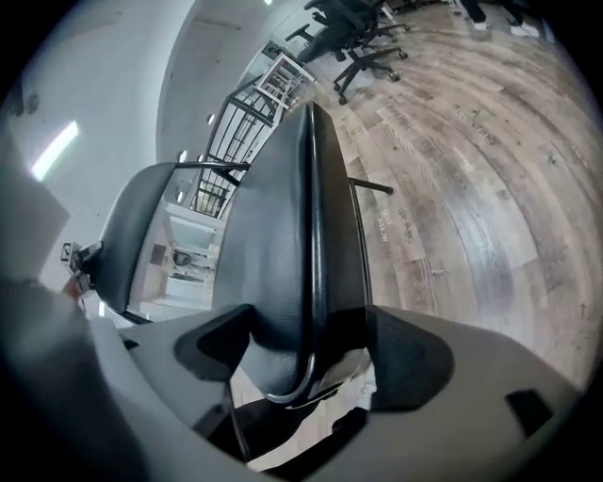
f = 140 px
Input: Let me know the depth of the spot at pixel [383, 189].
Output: 45.0 cm.
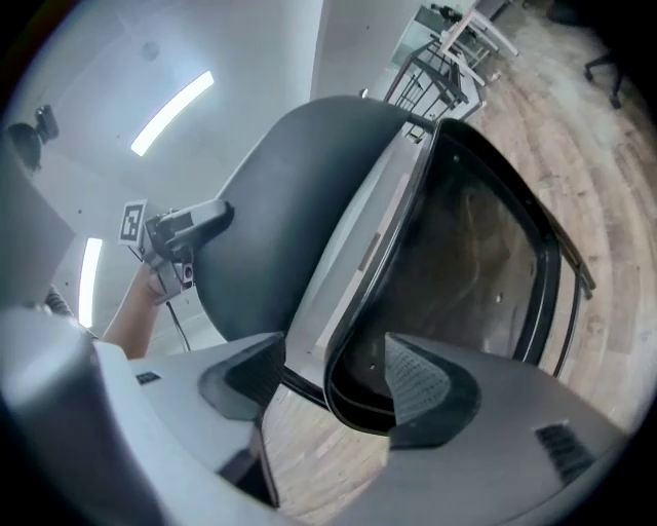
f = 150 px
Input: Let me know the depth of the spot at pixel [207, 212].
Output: 16.9 cm.
